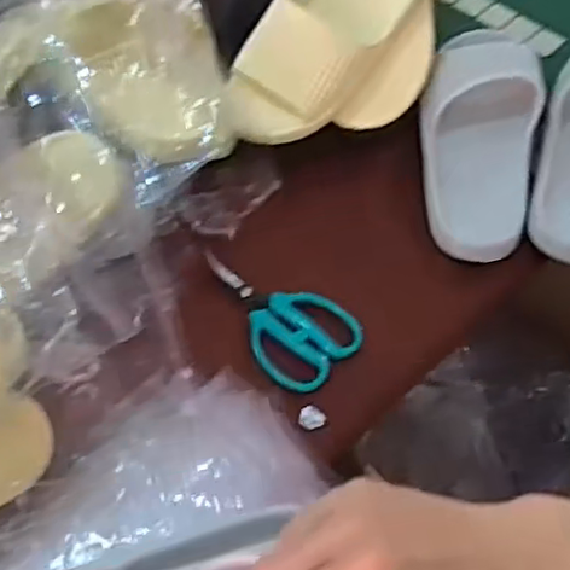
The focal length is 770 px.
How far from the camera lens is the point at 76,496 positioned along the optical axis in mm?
534

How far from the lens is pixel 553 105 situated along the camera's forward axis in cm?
74.2

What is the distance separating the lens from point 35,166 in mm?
581

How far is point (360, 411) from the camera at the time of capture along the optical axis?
0.620 meters

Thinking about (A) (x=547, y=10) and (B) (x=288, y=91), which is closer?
(B) (x=288, y=91)

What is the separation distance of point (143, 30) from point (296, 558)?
1.763 ft

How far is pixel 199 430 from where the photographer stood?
0.572m

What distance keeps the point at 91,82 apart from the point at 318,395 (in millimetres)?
309

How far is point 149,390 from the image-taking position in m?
0.589

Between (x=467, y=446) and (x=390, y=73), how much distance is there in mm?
531

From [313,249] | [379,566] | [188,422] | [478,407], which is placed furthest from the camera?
[478,407]

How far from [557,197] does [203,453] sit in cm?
38.7

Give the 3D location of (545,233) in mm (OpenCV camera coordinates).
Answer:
(228, -44, 677)

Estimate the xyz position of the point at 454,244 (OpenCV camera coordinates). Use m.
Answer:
(0.153, -0.036, 0.698)

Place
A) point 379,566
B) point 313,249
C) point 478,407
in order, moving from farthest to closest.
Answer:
point 478,407 > point 313,249 > point 379,566

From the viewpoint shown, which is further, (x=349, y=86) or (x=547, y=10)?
(x=547, y=10)

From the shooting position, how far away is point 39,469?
53.1cm

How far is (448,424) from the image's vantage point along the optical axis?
1036 millimetres

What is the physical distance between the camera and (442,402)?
104.2 cm

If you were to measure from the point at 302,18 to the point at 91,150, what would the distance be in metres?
0.235

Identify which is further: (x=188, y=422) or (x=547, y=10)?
(x=547, y=10)

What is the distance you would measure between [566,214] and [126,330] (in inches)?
15.73

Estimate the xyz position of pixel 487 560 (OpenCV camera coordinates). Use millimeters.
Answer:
(77, 105, 288)
